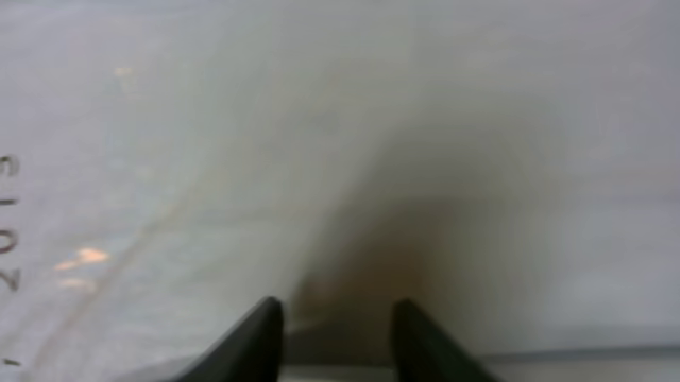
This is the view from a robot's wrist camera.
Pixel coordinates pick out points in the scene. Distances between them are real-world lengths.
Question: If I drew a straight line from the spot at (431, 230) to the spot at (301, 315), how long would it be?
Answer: 5.5 cm.

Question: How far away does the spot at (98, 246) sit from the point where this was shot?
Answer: 13.6 cm.

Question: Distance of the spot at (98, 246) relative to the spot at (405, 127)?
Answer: 12.9 cm.

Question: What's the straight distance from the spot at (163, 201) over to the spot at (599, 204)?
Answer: 15.8 cm.

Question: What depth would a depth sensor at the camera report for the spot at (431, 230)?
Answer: 12.1 cm.

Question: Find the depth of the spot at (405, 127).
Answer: 12.5 cm.

